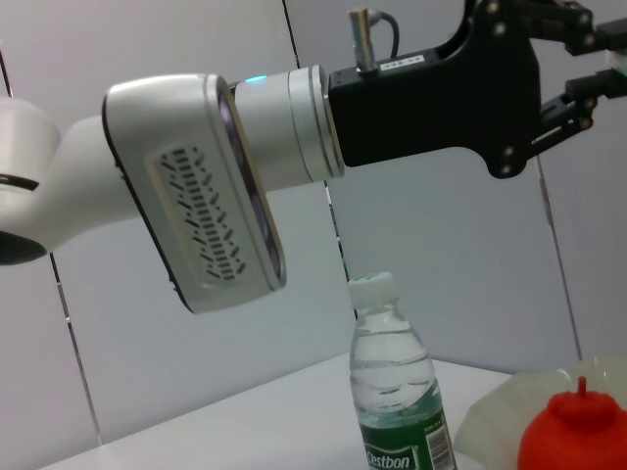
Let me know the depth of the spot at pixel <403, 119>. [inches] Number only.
11.9
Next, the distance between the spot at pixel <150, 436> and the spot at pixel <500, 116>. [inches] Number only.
24.8
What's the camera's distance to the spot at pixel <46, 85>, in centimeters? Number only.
76.3
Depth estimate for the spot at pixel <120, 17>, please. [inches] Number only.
31.8
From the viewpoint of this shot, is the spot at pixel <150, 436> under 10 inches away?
No
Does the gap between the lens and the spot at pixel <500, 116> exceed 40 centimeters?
No
